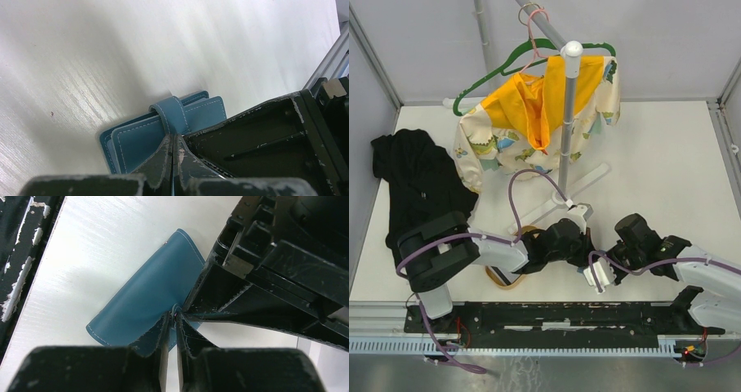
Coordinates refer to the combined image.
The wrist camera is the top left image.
The teal-blue card holder at (136, 140) sits 28 mm from the gripper's fingertips.
